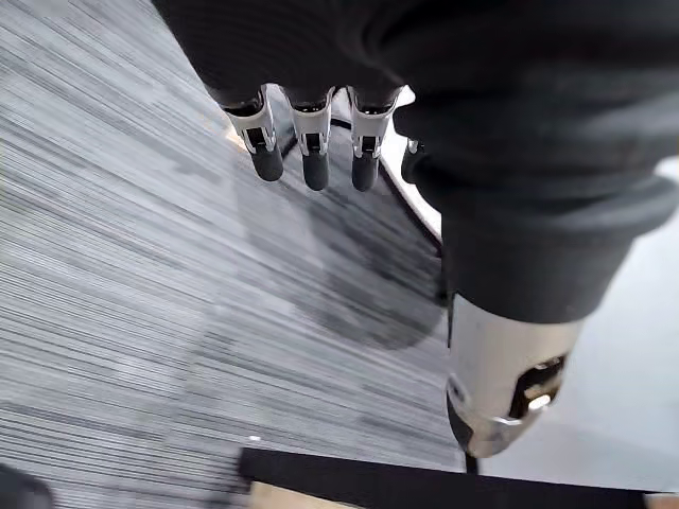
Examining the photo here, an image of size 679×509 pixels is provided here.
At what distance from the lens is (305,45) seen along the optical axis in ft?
0.206

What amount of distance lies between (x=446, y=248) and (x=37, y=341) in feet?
2.073

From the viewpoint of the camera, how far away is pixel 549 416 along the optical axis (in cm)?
71.5

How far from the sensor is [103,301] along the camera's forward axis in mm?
541

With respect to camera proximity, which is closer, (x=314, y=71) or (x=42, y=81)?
(x=314, y=71)

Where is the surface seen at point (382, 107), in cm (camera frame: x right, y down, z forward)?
(1.4, -6.5, 13.4)

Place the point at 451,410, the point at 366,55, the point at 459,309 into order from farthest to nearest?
the point at 451,410, the point at 459,309, the point at 366,55

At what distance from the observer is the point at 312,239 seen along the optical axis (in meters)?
0.861

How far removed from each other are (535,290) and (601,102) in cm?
3.7

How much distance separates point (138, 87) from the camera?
75.0cm

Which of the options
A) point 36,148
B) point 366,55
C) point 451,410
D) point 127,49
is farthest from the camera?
point 127,49

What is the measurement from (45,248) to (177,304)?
0.219 meters

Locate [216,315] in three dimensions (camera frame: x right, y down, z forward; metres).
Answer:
(-0.267, 0.105, 0.647)

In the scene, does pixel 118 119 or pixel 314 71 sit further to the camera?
pixel 118 119

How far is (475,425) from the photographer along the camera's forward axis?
129mm

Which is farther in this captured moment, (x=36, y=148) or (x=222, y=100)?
(x=36, y=148)

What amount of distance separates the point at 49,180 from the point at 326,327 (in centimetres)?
60.4

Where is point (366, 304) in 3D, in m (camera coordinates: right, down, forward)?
(0.048, 0.113, 0.874)

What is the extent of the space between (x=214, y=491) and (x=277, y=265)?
1.467 feet

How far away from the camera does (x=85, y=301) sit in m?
0.527

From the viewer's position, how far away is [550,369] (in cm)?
9.5

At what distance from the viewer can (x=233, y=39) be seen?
0.210ft

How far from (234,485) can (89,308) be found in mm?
380
